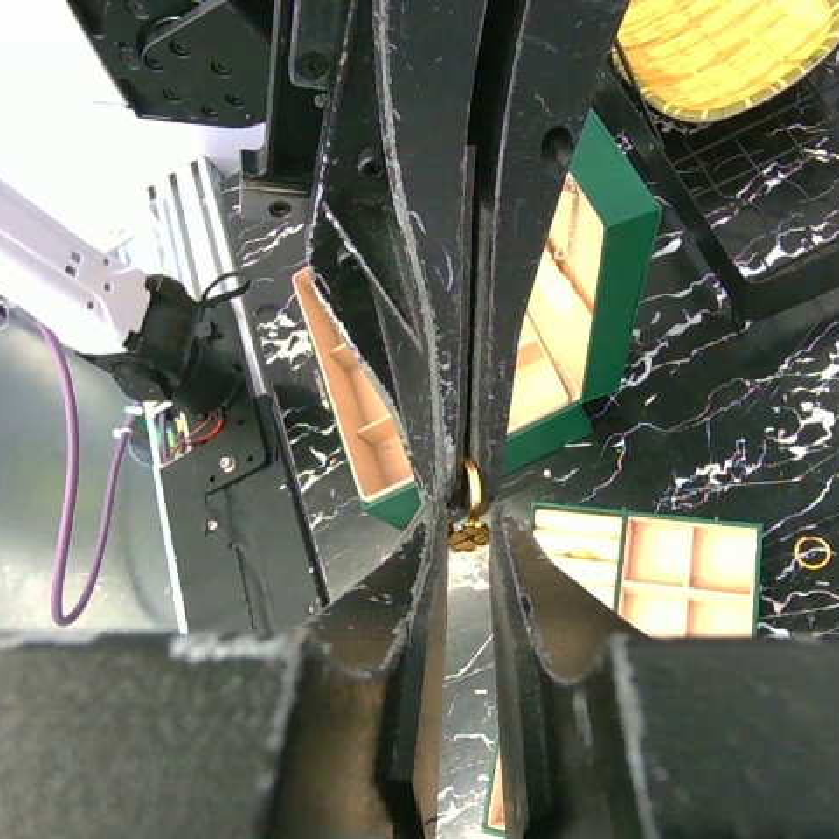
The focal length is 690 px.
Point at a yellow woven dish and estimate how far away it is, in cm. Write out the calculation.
Pixel: (708, 60)
Endpoints: (628, 61), (820, 61)
Size in the image = 820 − 628 = 192 px
Actual size ≈ 15.1 cm
Depth = focal length × actual size / size in the image = 690 × 15.1 / 192 = 54.3 cm
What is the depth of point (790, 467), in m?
0.47
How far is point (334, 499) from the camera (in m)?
0.57
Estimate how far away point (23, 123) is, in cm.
67.9
